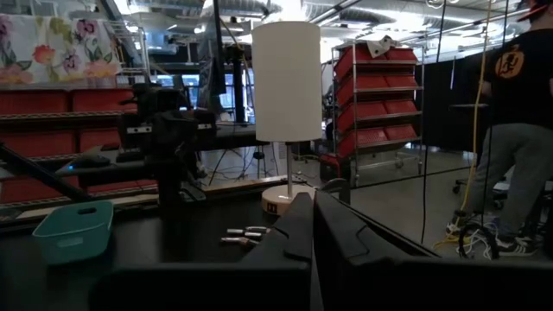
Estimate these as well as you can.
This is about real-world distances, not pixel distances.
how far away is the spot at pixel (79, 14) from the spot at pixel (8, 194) Approximately 2.43 meters
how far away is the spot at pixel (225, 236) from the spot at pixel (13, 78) Approximately 2.27 meters
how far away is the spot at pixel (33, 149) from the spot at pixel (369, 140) Approximately 3.32 meters
